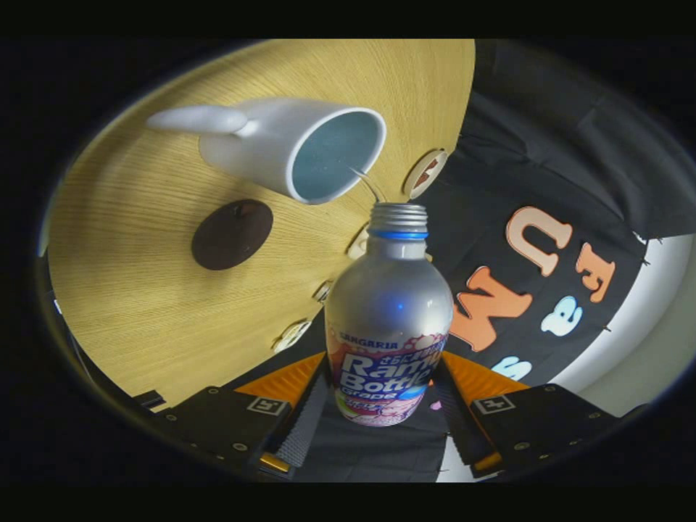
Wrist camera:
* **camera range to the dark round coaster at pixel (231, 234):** 21.7 centimeters.
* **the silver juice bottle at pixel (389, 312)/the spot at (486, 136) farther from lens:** The spot at (486, 136).
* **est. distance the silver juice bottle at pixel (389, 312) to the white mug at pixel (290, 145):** 9.7 centimeters.
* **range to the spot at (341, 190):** 15.7 centimeters.
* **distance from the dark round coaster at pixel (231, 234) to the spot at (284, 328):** 32.9 centimeters.
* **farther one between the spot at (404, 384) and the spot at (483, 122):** The spot at (483, 122).
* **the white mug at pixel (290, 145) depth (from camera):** 9.4 centimeters.
